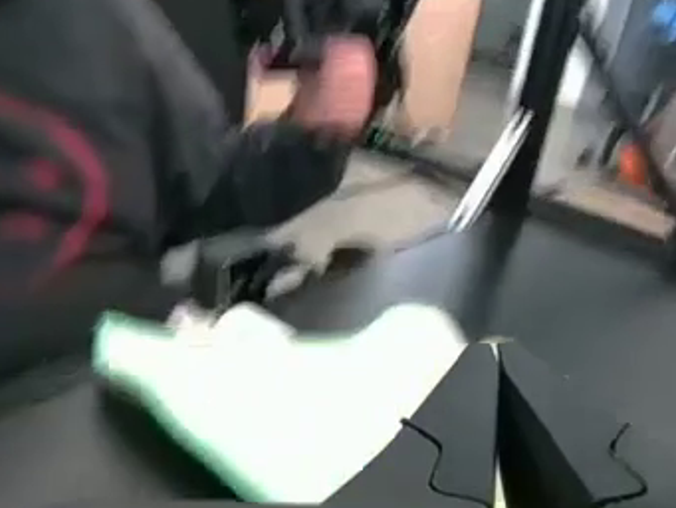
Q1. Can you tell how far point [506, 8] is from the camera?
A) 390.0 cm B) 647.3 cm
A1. A

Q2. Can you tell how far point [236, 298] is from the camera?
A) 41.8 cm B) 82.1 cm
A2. A

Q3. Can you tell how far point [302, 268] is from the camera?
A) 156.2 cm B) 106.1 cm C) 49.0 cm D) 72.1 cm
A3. C

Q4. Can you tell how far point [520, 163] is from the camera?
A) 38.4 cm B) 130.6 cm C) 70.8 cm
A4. C

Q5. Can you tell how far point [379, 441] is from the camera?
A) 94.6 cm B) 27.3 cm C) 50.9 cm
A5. B

